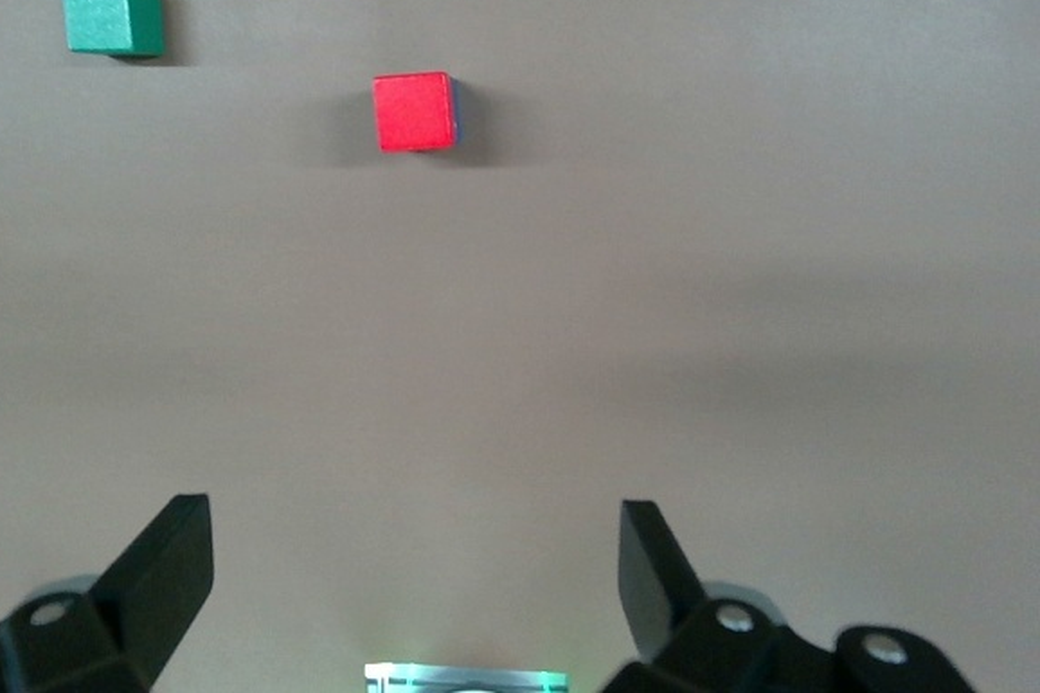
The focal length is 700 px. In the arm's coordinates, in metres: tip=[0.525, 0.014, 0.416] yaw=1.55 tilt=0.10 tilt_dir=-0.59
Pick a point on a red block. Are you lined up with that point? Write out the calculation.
Red block: pixel (412, 112)
Going straight down, the gripper lands at: (476, 236)
Offset right in the picture ≈ -0.038 m
Offset up in the picture ≈ 0.098 m
Picture right, in the arm's axes = (cos(yaw), sin(yaw)) = (cos(1.55), sin(1.55)) = (0.021, 1.000)
Picture up, in the arm's axes = (-sin(yaw), cos(yaw)) = (-1.000, 0.021)
Move = offset right · picture right + offset up · picture up = -0.038 · (0.021, 1.000) + 0.098 · (-1.000, 0.021) = (-0.099, -0.036) m
Goal = tip + move = (0.525, 0.014) + (-0.099, -0.036) = (0.426, -0.022) m
Distance to move = √((-0.099)² + (-0.036)²) = 0.105 m
Lined up (within 0.02 m)? 0.105 ≥ 0.02, so no
